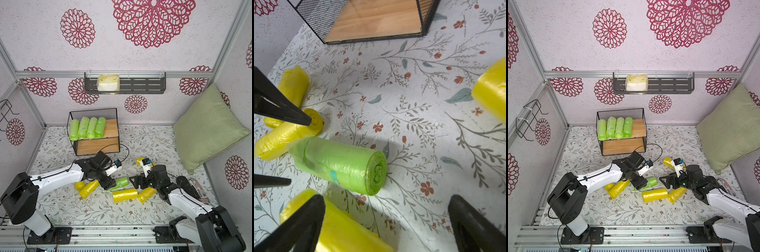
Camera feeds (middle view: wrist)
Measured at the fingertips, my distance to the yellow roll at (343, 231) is eighty-two millimetres.
